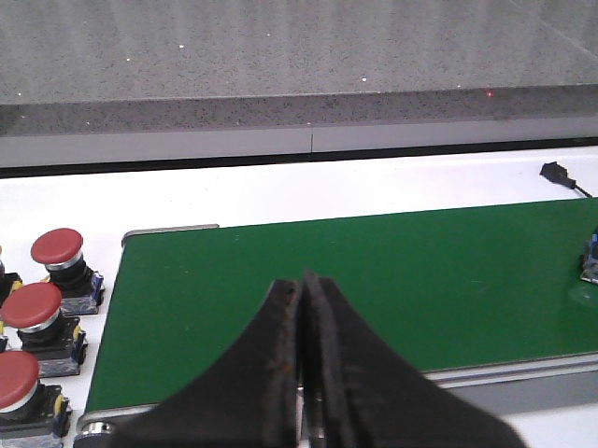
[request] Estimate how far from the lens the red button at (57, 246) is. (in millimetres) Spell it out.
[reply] three hundred sixty-five millimetres
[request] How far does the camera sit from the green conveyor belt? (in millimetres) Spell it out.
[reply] three hundred forty-two millimetres
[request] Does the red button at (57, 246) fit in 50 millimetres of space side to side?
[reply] yes
